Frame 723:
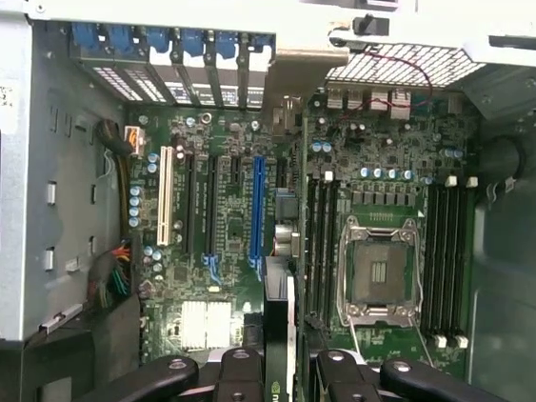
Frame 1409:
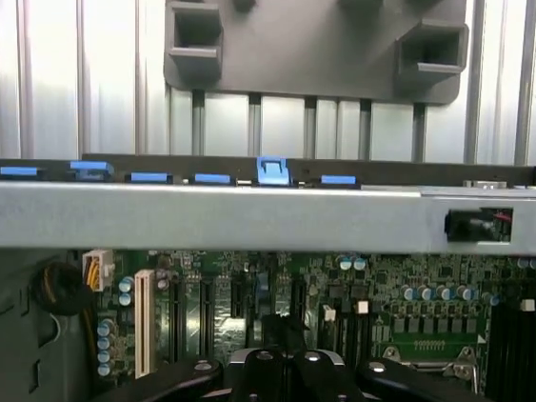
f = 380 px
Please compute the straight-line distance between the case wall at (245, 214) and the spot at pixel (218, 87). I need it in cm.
Roughly 18.3 cm.
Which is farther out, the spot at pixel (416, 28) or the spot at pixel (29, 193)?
The spot at pixel (416, 28).
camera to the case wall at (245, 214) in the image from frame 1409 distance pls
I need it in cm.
Roughly 9.9 cm.
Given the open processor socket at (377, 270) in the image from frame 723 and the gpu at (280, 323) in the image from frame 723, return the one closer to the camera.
The gpu.
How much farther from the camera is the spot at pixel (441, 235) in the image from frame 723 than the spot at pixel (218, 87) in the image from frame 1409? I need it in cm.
8.9 cm.
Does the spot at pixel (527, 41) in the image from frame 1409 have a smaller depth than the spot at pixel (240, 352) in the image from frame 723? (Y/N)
N.
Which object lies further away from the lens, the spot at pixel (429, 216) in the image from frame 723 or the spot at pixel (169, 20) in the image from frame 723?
The spot at pixel (429, 216) in the image from frame 723.
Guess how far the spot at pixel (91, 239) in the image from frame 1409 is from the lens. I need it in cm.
Roughly 9.7 cm.
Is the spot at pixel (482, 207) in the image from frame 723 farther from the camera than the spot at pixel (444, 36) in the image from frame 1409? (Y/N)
Y.
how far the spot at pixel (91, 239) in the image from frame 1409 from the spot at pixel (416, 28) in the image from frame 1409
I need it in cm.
Roughly 22.6 cm.
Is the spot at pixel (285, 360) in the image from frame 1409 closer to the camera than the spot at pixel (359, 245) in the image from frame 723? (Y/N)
Y.
